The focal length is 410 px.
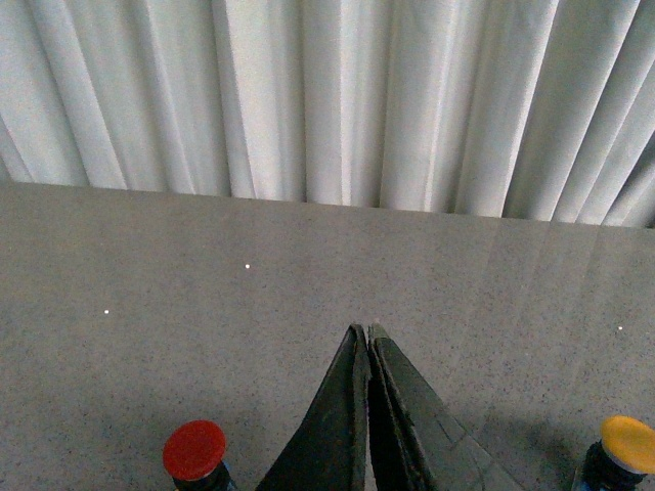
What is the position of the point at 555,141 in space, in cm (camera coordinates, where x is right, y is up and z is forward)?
(33.1, 16.0, 58.8)

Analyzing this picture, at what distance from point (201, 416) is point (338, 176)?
0.44 m

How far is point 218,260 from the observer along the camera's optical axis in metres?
0.55

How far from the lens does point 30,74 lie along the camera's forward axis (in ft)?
2.09

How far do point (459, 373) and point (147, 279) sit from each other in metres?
0.38

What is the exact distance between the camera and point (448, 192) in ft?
2.28

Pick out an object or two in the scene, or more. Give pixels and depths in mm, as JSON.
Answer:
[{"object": "red-capped button", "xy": [194, 452], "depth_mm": 228}]

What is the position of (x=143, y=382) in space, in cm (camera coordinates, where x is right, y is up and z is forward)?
(-16.8, -12.0, 37.2)

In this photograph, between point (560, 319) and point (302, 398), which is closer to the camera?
point (302, 398)

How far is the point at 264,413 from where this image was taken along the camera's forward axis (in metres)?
0.34

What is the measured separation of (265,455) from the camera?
0.31m

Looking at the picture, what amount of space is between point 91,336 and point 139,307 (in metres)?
0.06

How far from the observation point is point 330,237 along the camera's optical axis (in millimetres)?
613

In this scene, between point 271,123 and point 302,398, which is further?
point 271,123

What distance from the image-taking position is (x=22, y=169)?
2.415 ft

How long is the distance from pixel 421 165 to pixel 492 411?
40.3 centimetres

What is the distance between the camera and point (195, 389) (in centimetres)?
36.6
